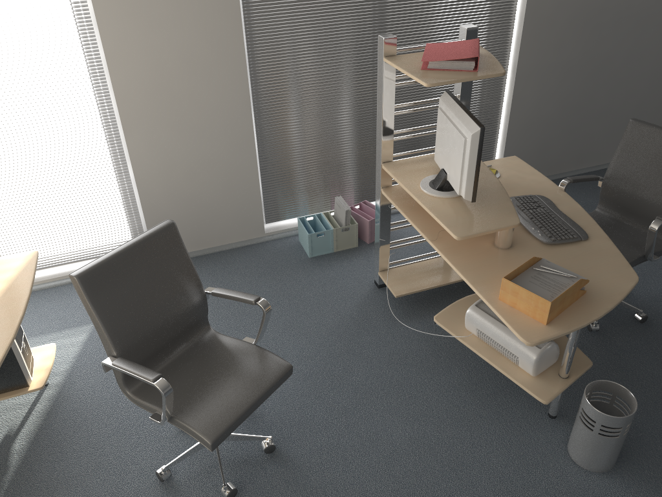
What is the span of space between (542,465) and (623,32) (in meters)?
3.43

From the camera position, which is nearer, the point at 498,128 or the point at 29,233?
the point at 29,233

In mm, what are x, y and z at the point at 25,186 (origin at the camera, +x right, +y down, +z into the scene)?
(-1871, -382, 3512)

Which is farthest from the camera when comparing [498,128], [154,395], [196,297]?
[498,128]

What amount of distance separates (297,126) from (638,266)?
248 centimetres

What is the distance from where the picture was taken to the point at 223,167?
383cm

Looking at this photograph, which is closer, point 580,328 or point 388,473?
point 580,328

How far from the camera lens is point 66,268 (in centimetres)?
390

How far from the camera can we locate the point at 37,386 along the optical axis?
2.90 metres

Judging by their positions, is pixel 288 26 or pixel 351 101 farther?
pixel 351 101

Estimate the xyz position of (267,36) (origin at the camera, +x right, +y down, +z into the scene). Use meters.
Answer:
(-0.39, -1.31, 3.55)

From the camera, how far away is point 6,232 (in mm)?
3632

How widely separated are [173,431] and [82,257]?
1.64 meters

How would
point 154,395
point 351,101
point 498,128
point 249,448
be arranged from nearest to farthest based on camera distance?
point 154,395 → point 249,448 → point 351,101 → point 498,128

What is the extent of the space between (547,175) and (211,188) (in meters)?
2.85

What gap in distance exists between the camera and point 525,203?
121 inches

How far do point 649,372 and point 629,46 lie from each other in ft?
8.96

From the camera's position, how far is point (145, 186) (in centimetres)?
371

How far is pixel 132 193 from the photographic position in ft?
12.4

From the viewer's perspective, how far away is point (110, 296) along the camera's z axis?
2.22 meters

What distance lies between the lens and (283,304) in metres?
3.60

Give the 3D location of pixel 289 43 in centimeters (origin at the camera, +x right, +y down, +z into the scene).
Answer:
(-26, -130, 362)

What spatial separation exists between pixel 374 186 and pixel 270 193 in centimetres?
83
